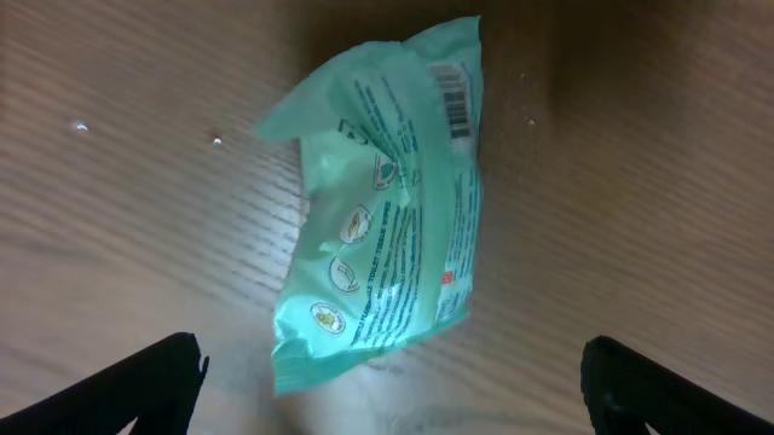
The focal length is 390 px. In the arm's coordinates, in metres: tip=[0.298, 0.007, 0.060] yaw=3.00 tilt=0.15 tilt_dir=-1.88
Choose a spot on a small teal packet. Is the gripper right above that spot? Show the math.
Small teal packet: at (380, 114)
Spot straight below the gripper: (384, 296)
Gap right in the picture ≈ -0.001 m
Gap up in the picture ≈ 0.055 m
Picture right, in the arm's axes = (cos(yaw), sin(yaw)) = (cos(3.00), sin(3.00)) = (-0.990, 0.141)
Picture up, in the arm's axes = (-sin(yaw), cos(yaw)) = (-0.141, -0.990)
Move = gap right × picture right + gap up × picture up = -0.001 × (-0.990, 0.141) + 0.055 × (-0.141, -0.990) = (-0.007, -0.055) m
New position = tip + move = (0.298, 0.007) + (-0.007, -0.055) = (0.291, -0.048) m
Length of the move = √((-0.007)² + (-0.055)²) = 0.055 m
Lined up (within 0.02 m)? 0.055 ≥ 0.02, so no
